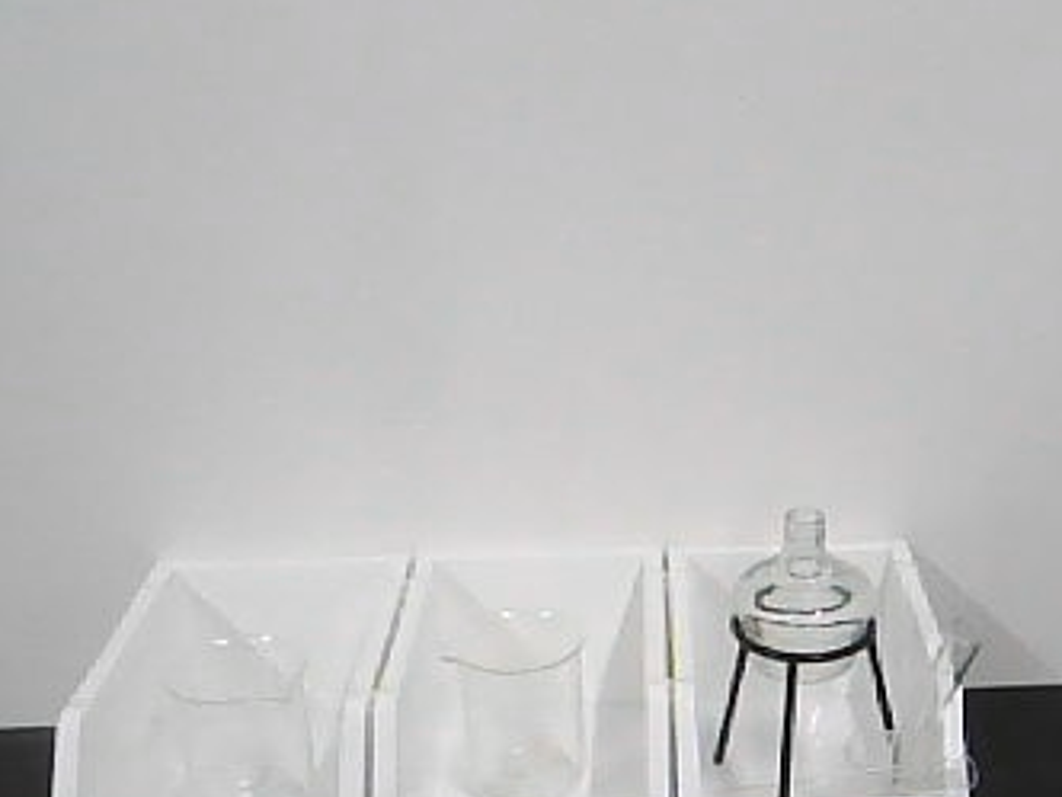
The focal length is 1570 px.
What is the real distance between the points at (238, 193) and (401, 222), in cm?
9.3
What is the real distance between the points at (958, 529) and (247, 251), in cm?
46.4
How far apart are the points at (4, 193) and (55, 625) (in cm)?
27.1
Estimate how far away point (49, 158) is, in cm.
88.5
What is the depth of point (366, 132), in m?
0.890
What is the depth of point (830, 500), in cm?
100.2
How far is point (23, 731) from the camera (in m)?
1.019
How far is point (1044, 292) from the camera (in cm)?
95.2
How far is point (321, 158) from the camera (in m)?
0.893
